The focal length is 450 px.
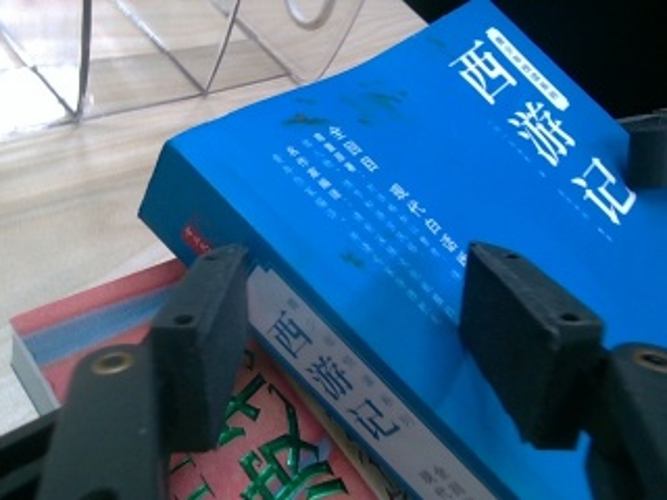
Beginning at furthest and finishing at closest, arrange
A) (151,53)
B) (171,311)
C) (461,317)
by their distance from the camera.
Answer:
(151,53), (461,317), (171,311)

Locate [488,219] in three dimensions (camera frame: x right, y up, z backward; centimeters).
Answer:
(4.6, 0.9, -13.6)

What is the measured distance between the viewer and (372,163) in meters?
0.12

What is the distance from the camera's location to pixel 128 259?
0.19 meters

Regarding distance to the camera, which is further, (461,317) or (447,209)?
(447,209)

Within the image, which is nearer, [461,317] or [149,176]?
[461,317]

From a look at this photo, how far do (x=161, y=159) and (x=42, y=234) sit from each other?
0.10 metres

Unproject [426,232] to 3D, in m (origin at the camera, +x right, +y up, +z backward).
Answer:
(0.023, 0.004, -0.116)

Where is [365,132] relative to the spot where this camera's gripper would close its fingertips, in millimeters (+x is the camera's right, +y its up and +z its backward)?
(5, 41, -16)

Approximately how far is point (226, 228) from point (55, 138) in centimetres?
15.3

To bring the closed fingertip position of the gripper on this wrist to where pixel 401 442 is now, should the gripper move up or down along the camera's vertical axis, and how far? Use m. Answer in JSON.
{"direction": "down", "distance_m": 0.036}

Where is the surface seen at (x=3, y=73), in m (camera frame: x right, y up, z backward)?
(-0.161, 0.086, -0.211)

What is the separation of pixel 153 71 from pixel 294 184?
193 millimetres

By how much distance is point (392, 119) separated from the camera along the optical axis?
0.14 meters

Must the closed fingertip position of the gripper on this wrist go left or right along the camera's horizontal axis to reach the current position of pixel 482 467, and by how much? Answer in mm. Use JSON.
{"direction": "right", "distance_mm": 24}

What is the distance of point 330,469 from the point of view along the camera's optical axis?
0.12 meters

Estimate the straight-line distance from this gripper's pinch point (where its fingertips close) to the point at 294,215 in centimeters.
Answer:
2.2

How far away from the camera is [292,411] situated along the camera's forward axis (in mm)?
130

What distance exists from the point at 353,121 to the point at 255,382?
3.14 inches

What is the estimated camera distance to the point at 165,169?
0.11m

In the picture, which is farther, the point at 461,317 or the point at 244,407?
the point at 244,407

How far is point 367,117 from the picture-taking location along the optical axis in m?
0.14

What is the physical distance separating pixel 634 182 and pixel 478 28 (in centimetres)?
9.1

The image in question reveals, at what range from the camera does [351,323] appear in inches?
4.22

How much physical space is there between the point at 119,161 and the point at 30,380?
136mm

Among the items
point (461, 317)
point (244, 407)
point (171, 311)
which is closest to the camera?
point (171, 311)

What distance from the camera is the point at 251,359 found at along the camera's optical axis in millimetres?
131
